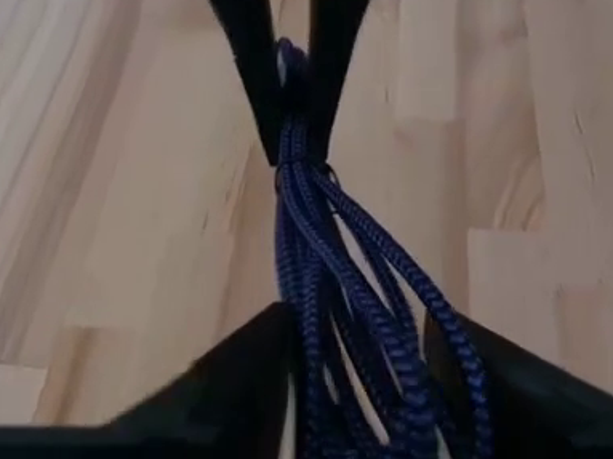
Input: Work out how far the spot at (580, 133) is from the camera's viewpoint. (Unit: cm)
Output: 33.0 cm.
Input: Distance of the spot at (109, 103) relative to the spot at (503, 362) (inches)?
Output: 14.6 in.
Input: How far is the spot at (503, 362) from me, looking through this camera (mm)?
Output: 77 mm.
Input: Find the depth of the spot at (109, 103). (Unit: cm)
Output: 38.4 cm.
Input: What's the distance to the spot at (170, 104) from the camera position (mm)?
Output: 376 mm.
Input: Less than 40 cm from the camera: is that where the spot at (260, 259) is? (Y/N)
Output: Y.
